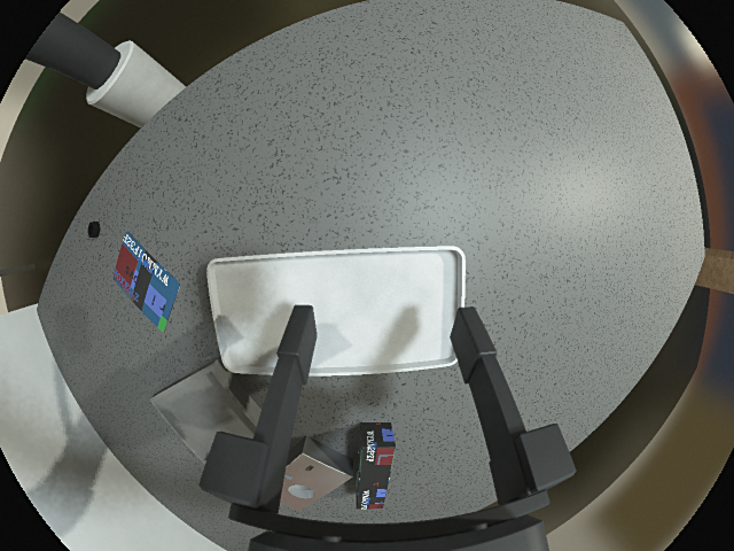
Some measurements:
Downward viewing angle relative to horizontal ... 82°
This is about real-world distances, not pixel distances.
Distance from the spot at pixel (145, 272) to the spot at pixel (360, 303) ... 190 millimetres
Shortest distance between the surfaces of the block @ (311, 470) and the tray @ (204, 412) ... 16 millimetres
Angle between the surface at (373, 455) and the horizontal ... 0°
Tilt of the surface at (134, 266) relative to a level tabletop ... 0°
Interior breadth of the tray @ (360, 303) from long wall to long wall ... 82 millimetres
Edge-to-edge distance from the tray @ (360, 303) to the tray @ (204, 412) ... 6 millimetres
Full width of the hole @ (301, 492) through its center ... 26 millimetres
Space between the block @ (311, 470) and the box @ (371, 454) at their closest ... 4 millimetres
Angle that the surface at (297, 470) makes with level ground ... 1°
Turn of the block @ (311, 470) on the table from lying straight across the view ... 51°
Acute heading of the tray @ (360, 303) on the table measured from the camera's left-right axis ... 2°
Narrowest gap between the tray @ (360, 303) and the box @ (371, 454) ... 54 millimetres
